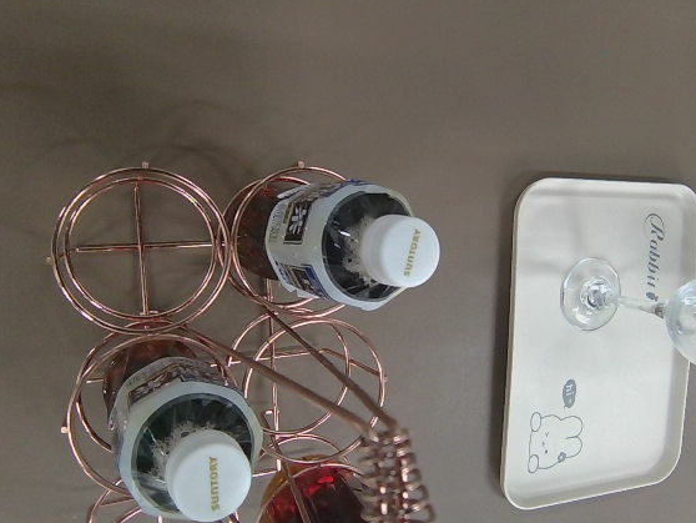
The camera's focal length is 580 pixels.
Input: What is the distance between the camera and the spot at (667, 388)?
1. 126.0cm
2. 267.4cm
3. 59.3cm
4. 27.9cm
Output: 3
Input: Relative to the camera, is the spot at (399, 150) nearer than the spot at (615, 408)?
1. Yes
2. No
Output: 1
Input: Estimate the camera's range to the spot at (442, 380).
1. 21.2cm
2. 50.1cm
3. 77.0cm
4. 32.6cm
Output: 2
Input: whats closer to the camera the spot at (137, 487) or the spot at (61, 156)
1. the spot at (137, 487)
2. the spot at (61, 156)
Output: 1
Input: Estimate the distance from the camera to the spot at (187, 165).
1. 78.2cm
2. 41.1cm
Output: 2
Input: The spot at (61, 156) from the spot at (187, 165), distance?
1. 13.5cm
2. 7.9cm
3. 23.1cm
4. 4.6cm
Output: 2
